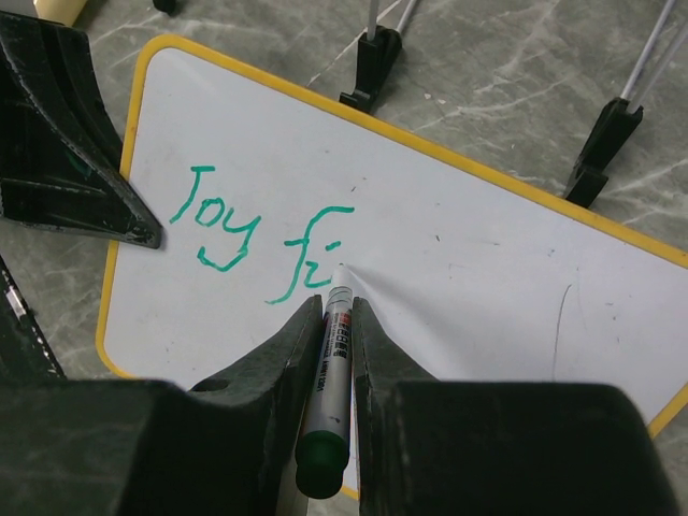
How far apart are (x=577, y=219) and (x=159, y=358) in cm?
23.7

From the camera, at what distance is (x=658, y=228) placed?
9.72 inches

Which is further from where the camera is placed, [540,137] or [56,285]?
[56,285]

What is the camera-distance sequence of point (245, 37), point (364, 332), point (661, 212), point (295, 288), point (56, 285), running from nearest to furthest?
point (364, 332)
point (295, 288)
point (661, 212)
point (245, 37)
point (56, 285)

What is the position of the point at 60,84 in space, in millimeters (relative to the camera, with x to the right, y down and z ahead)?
(-148, -87, 211)

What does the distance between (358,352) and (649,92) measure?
267 millimetres

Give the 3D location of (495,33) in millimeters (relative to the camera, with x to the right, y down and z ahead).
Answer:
(95, -148, 279)

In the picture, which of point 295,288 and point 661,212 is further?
point 661,212

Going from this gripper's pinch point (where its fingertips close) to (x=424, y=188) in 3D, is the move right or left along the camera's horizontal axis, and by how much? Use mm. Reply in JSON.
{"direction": "right", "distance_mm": 37}

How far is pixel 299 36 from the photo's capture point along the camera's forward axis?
315 mm

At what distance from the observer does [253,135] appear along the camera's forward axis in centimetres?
19.8

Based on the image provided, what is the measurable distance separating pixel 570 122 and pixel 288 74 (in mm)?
199

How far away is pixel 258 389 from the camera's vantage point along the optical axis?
0.239ft

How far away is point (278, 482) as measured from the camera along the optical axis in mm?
71

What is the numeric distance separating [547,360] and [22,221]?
0.278m

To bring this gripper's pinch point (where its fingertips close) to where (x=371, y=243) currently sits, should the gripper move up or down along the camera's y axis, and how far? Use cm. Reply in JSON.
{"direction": "up", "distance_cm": 2.4}

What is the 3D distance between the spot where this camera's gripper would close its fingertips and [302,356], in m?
0.054

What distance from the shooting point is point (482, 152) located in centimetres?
27.6

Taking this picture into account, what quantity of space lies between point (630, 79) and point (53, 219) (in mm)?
341

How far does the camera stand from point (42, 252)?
363 mm

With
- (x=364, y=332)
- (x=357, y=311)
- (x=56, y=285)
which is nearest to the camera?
(x=364, y=332)

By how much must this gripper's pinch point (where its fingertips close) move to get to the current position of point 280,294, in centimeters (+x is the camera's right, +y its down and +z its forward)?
(-3.2, 0.2, 7.2)

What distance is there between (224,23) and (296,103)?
0.656 feet

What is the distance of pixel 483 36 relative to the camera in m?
0.281

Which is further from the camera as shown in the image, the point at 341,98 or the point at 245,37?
the point at 245,37

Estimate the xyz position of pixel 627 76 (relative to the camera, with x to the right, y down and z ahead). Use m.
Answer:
(0.169, -0.110, 0.257)

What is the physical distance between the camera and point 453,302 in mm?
200
